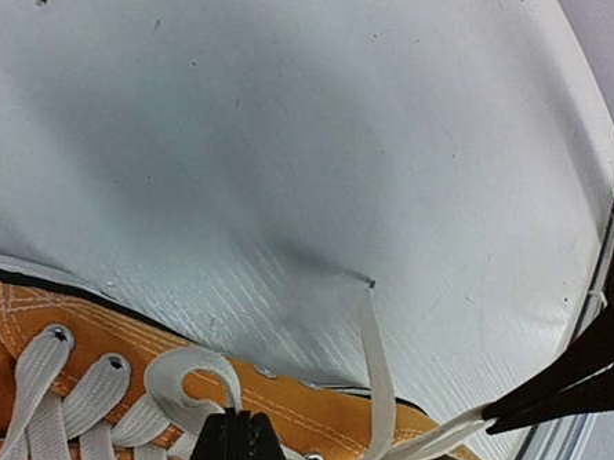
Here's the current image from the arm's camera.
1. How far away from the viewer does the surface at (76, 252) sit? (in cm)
Seen from the camera, the surface at (76, 252) lies at a depth of 15.8 cm.
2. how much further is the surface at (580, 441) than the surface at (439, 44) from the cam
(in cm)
In this image, the surface at (580, 441) is behind the surface at (439, 44) by roughly 5.6 cm.
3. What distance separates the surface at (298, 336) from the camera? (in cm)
The surface at (298, 336) lies at roughly 21.1 cm from the camera.
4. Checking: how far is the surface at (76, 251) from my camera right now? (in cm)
From the viewpoint of this photo, the surface at (76, 251) is 15.8 cm away.
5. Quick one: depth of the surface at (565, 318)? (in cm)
Relative to the camera, the surface at (565, 318) sits at a depth of 37.5 cm.
